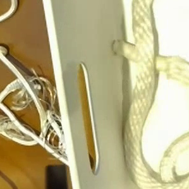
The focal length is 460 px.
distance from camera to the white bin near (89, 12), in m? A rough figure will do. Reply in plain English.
About 0.39 m.
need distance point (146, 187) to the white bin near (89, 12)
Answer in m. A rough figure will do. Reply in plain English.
About 0.21 m, straight-line.
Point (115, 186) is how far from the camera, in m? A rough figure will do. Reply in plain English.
Roughly 0.46 m.
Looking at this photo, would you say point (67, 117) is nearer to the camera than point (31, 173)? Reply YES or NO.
YES
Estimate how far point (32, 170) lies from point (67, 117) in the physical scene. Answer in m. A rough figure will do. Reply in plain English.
I get 0.23 m.
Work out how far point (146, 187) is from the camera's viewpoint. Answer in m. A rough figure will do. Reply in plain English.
It's roughly 0.50 m from the lens.
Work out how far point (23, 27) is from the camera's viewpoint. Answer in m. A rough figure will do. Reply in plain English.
Approximately 0.53 m.
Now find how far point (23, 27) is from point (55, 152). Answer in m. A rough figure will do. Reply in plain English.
They're about 0.15 m apart.
